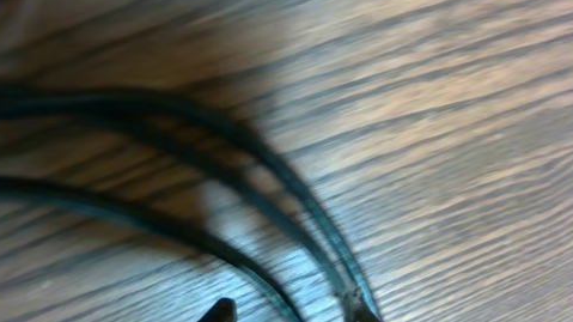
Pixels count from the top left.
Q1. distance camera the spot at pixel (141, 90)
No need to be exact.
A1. 8 cm.

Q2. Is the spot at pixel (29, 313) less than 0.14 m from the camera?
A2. Yep.

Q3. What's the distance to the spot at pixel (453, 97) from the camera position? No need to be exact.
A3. 11 cm.

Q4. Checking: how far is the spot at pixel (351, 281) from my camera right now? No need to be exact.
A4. 12 cm.

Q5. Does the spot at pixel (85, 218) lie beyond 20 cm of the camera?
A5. Nope.

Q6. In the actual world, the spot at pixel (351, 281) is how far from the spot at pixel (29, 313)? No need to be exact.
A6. 9 cm.

